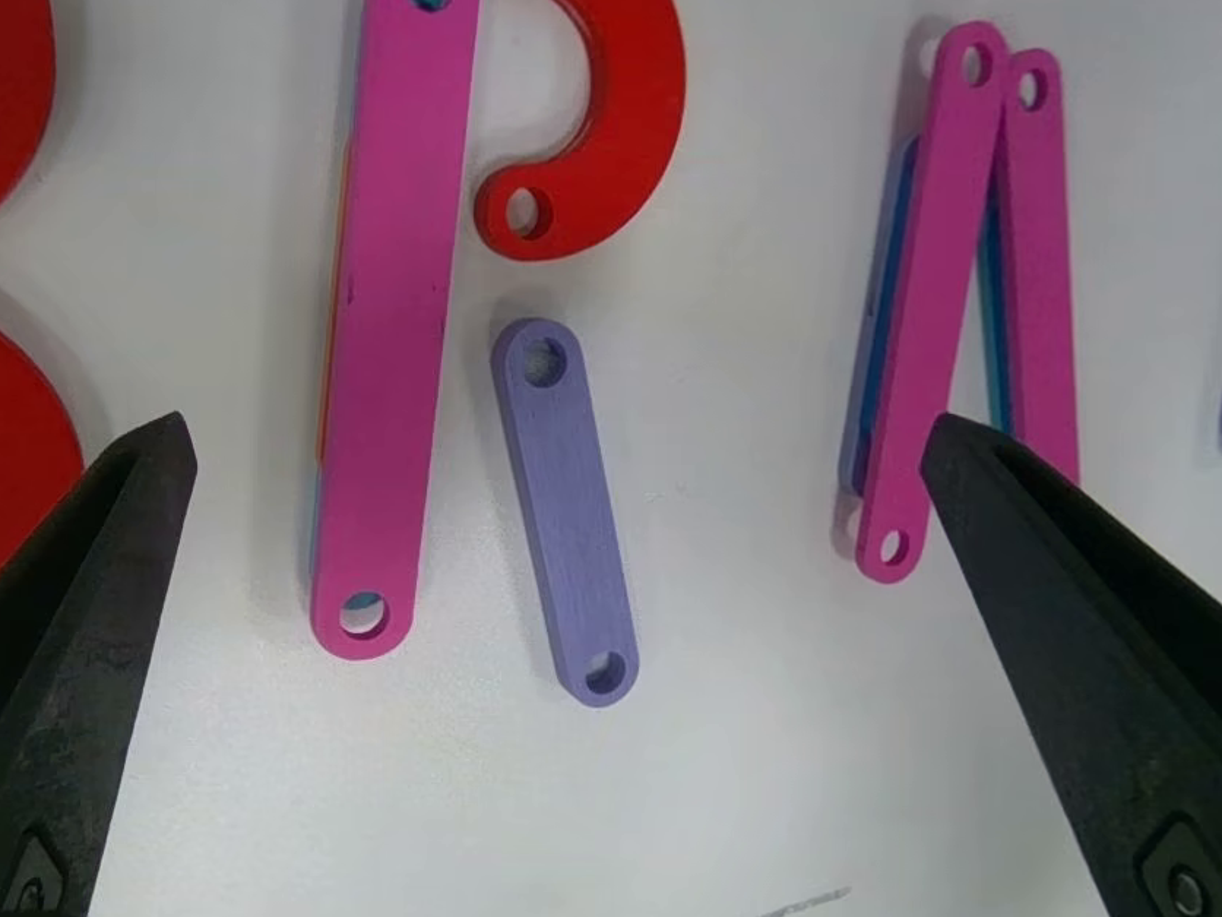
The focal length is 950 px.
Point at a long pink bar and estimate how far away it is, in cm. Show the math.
Pixel: (414, 40)
Endpoints: (335, 304), (446, 315)
Size in the image = √((446 − 335)² + (315 − 304)²) = 112 px
True size ≈ 2.0 cm
Depth = focal length × true size / size in the image = 950 × 2.0 / 112 = 17.0 cm
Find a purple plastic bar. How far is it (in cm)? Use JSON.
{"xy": [543, 391], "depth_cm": 18.9}
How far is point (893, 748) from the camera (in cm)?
26.2
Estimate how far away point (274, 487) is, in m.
0.179
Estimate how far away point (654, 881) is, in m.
0.237
